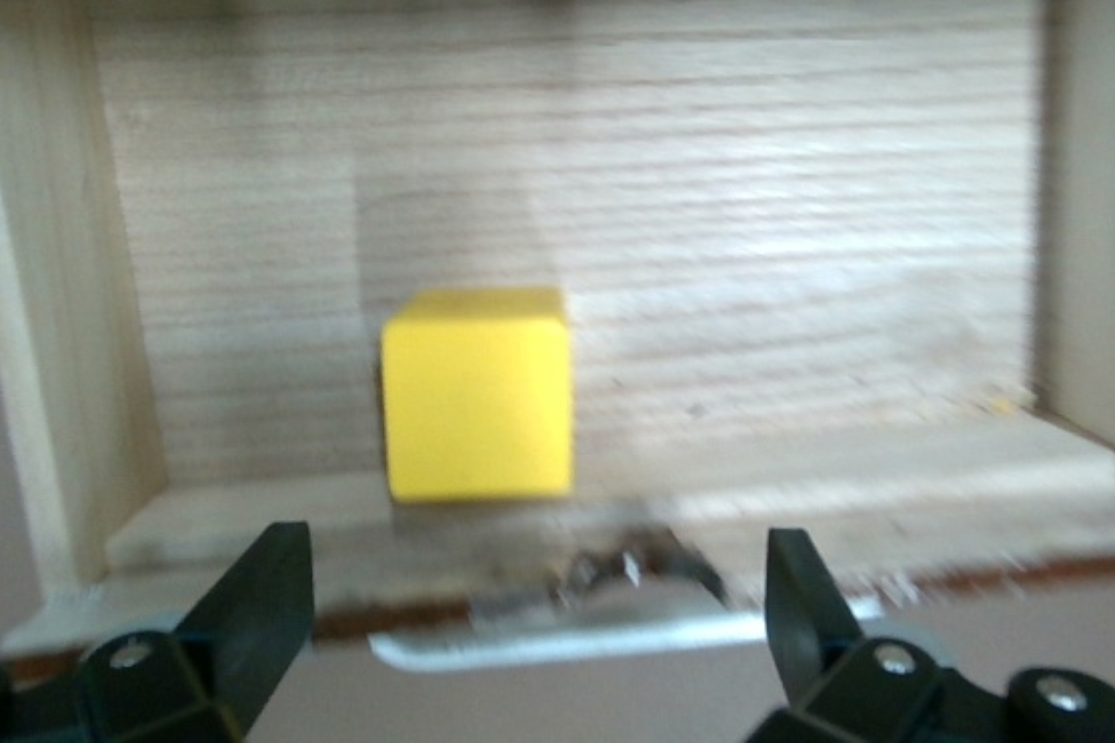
[request] Would a 68 millimeters slot accommodate the block at (477, 395) widthwise? Answer yes or no.
[reply] yes
[request] What is the direct line distance between the block at (477, 395) and the handle at (615, 631) in mm?
[reply] 81 millimeters
